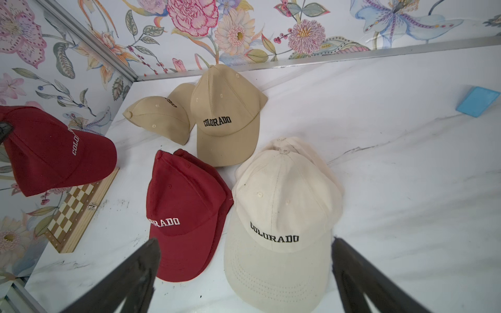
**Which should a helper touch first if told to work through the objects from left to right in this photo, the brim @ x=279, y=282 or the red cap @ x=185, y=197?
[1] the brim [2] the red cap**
[2]

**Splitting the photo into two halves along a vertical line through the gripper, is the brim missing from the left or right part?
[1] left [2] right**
[1]

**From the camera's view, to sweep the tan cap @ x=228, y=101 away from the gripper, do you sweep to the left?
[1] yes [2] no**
[1]

